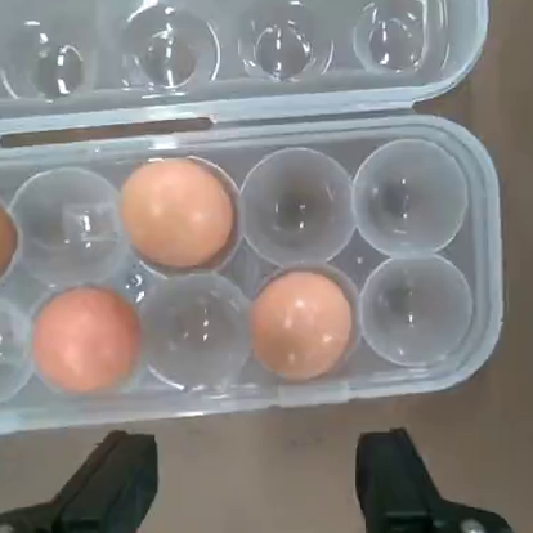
Query: How far back from the lens is the orange-brown egg at (178, 209)?
Result: roughly 0.185 metres
Query: Width across the orange-brown egg at (178, 209), please.
Result: roughly 0.043 metres
